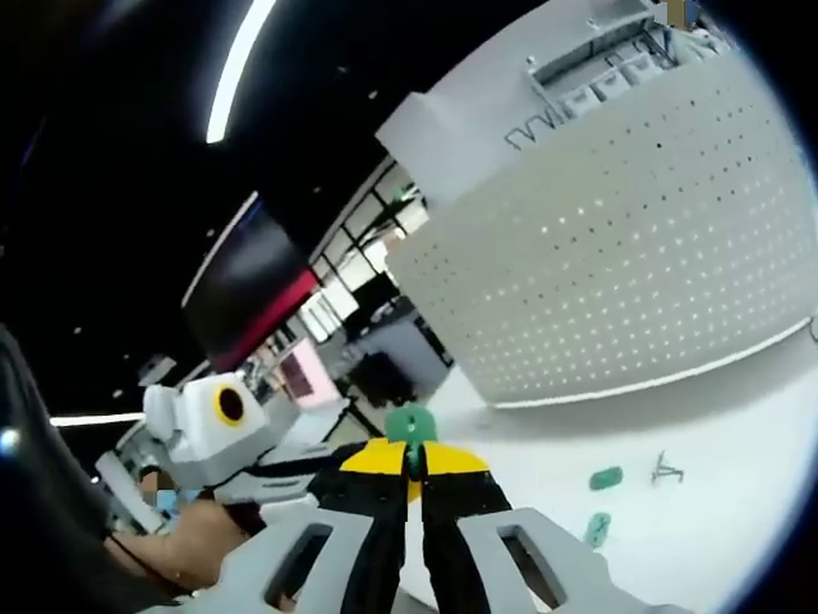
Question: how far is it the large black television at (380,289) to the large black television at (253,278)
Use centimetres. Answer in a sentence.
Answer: Measured in 3D, the distance from the large black television at (380,289) to the large black television at (253,278) is 249 cm.

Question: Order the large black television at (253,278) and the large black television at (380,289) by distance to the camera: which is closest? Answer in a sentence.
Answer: Looking at the large black television at (253,278) and the large black television at (380,289), the camera sits closer to the large black television at (253,278).

